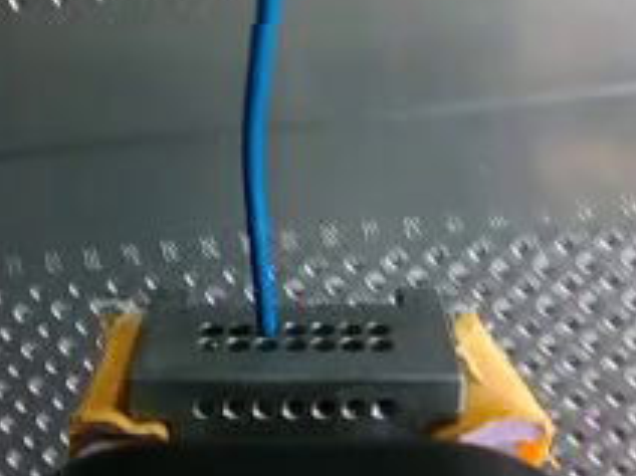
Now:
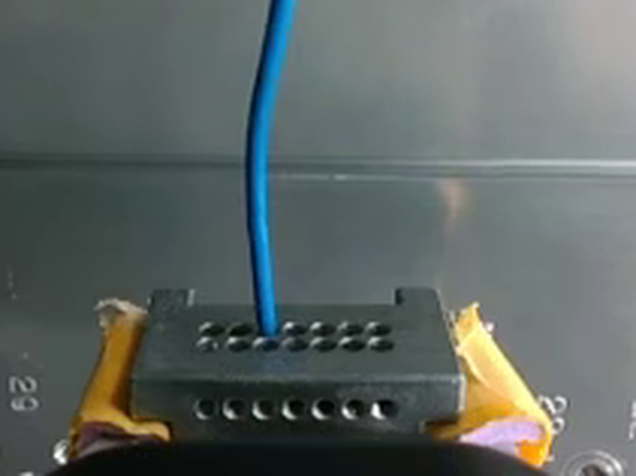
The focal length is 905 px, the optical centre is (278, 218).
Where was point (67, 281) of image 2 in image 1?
[66, 206]
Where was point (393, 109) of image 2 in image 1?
[198, 111]
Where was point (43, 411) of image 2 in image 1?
[62, 270]
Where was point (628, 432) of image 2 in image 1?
[325, 243]
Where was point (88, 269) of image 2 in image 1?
[75, 199]
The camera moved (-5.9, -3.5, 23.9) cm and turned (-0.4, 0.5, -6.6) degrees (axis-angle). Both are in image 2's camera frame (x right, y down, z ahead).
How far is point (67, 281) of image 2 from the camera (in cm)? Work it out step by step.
In image 1: (66, 206)
Lens distortion: small
Corrected for the turn = (66, 206) rotated by (0.4, -0.5, 6.6) degrees = (61, 175)
Parallax in y = 175 - 281 = -106 px
Pixels from centre = 175 - 218 = -43 px
Depth = (focal length × move down - pixels from centre × move ahead) / parallax = (905 × (-3.5) - (-43) × 23.9) / (-106) = (-3167.5 - (-1027.7)) / (-106) = -2139.8 / (-106) = 20.2 cm
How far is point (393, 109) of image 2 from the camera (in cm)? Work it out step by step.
In image 1: (198, 111)
Lens distortion: small
Corrected for the turn = (198, 111) rotated by (0.4, -0.5, 6.6) degrees = (203, 96)
Parallax in x = 203 - 393 = -190 px
Pixels from centre = 203 - 278 = -75 px
Depth = (focal length × move right - pixels from centre × move ahead) / parallax = (905 × (-5.9) - (-75) × 23.9) / (-190) = (-5339.5 - (-1792.5)) / (-190) = -3547 / (-190) = 18.7 cm
